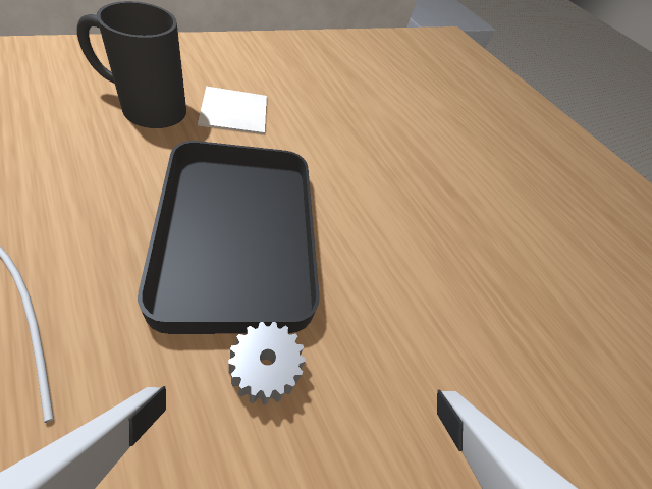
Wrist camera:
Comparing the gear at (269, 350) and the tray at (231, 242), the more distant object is the tray.
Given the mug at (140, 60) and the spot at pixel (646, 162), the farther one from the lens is the spot at pixel (646, 162).
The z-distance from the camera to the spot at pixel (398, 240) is 36.6cm.
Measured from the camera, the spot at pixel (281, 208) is 35.4cm away.
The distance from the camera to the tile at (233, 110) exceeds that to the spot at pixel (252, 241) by 10.2cm.
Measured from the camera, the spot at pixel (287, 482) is 22.7cm away.
